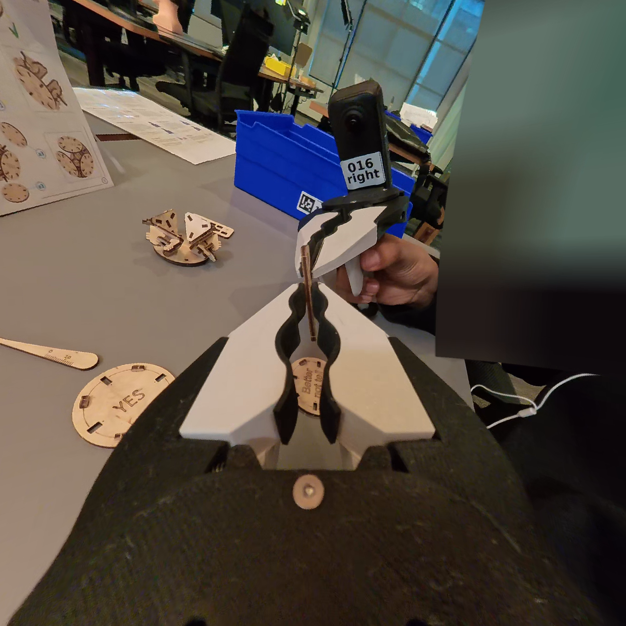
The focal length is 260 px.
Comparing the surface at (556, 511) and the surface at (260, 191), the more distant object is the surface at (260, 191).
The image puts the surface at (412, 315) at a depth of 31.9 centimetres.
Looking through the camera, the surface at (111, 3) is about 154.3 centimetres away.
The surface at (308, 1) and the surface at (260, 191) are 716.8 centimetres apart.
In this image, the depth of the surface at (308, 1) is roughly 489.3 centimetres.
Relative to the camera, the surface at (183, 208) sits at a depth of 33.4 centimetres.
